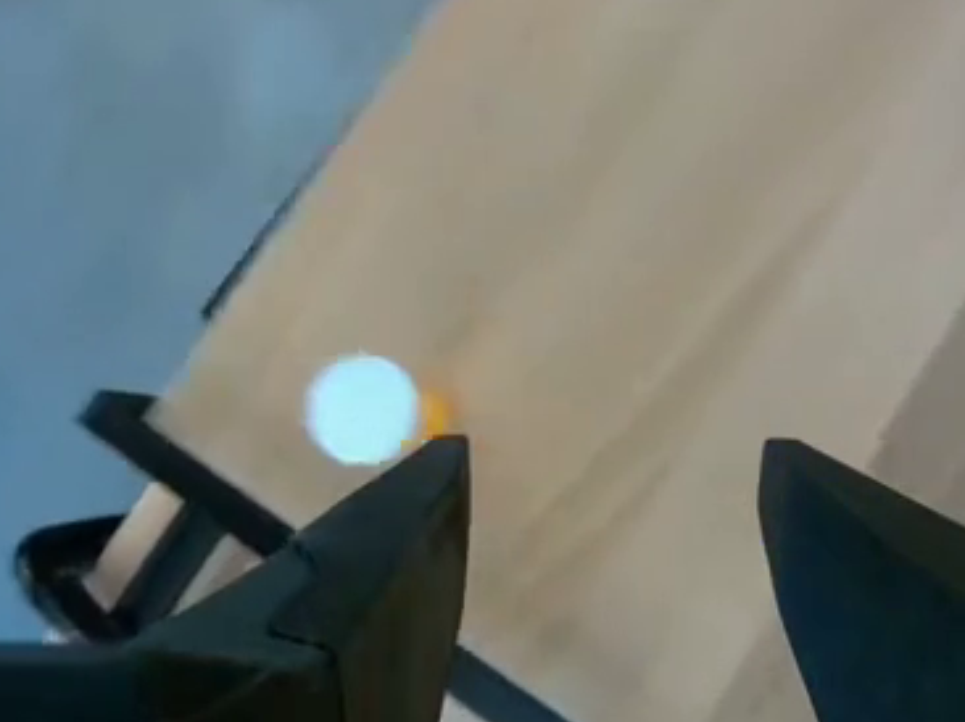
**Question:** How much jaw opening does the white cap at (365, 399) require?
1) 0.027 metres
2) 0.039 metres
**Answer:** 1

